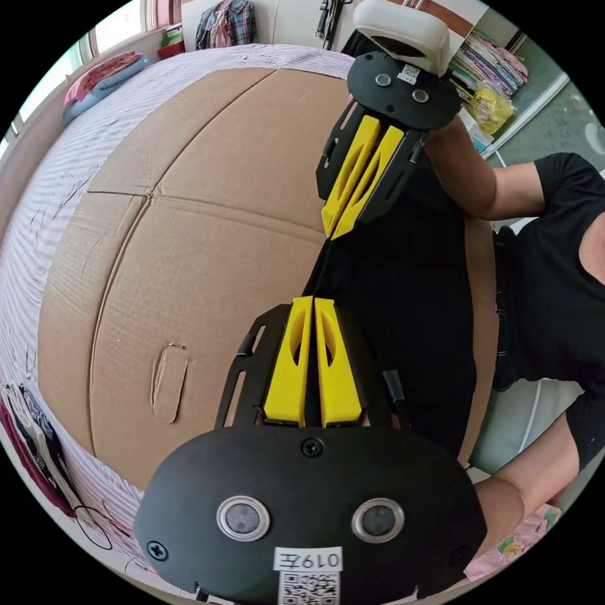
The point at x=241, y=301 is it farther from camera than the point at x=280, y=174? Answer yes or no.
no
Less than 0.8 m between the lens and the point at x=470, y=360? Answer yes or no.
yes
How far does the point at x=280, y=174 sit from the point at x=241, y=301? Measure in meters.
0.301 m
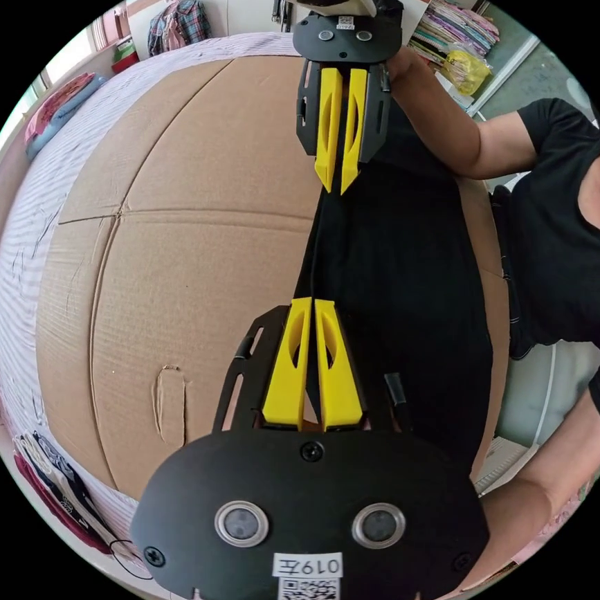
Less than 0.6 m between the lens and the point at x=185, y=243? Answer yes or no.
yes
How far does the point at x=443, y=197 sit from the point at x=380, y=326? Measure in meters.
0.347 m
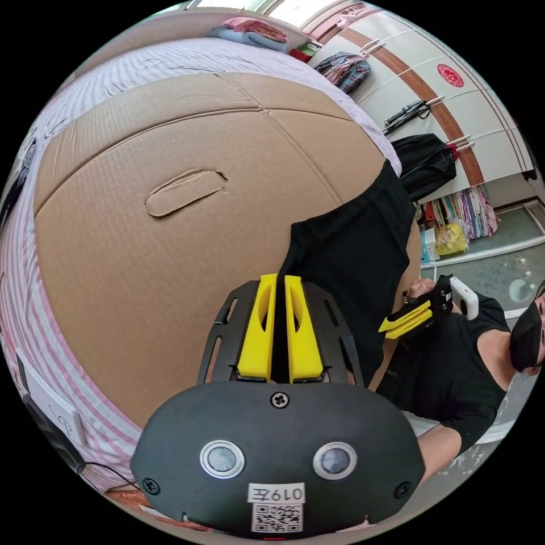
Less than 0.25 m between the lens and the point at x=340, y=221? Answer yes or no.
no
How far does the point at x=340, y=221 sit from the point at x=232, y=164? Measure in meters.
0.305 m
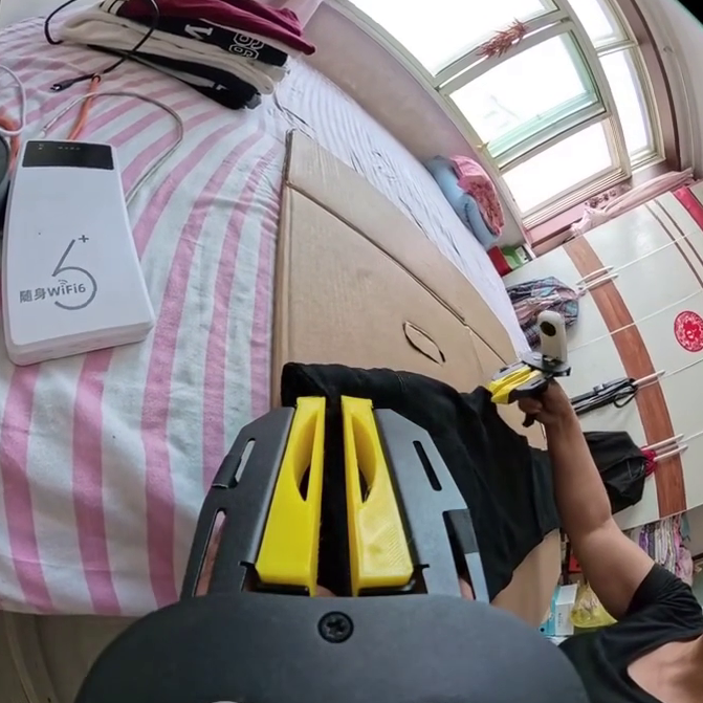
Less than 0.2 m between the lens and the point at x=179, y=303? Answer yes or no.
no
How far does the point at x=440, y=338 sit from the point at x=498, y=245? Measure in meters.
4.495 m
